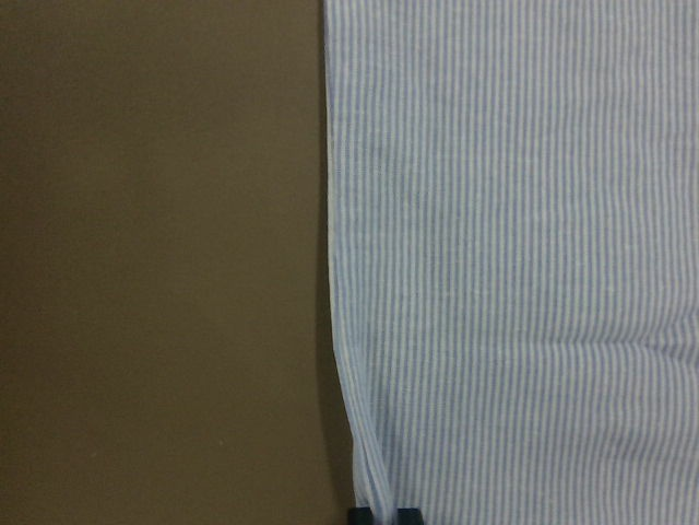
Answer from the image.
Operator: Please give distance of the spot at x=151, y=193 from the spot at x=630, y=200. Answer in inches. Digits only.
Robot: 5.9
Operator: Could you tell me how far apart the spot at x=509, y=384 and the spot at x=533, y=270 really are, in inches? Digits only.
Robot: 1.4
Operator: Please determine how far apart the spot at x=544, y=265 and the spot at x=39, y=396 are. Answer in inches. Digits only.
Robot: 6.3
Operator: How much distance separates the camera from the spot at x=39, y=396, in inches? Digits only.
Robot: 6.1
